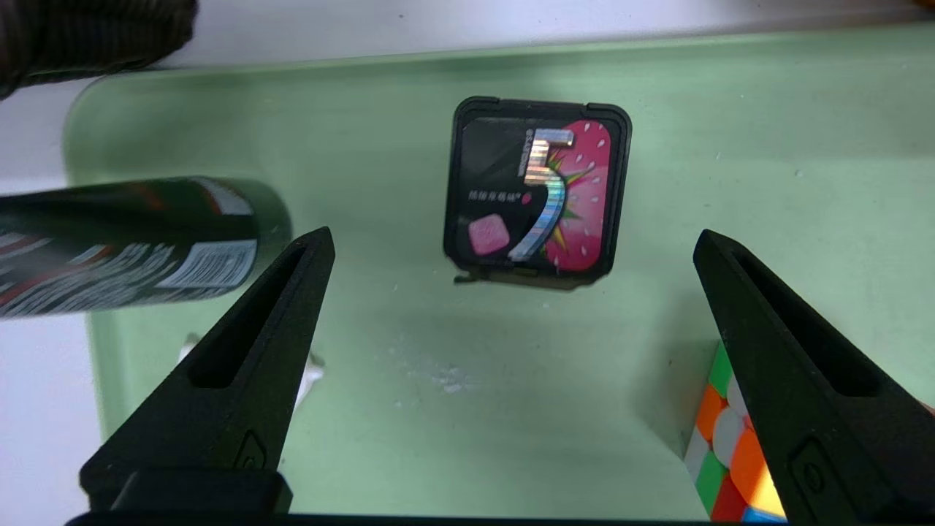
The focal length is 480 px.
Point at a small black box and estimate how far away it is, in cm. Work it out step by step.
Position in the image: (537, 190)
Endpoints: (529, 286), (543, 102)
Size in pixels = √((543 - 529)² + (286 - 102)²) = 185 px
Actual size ≈ 4.3 cm
Distance from the camera = focal length × actual size / size in pixels = 480 × 4.3 / 185 = 11.2 cm
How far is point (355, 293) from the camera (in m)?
0.210
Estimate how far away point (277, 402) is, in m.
0.085
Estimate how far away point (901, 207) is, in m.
0.168
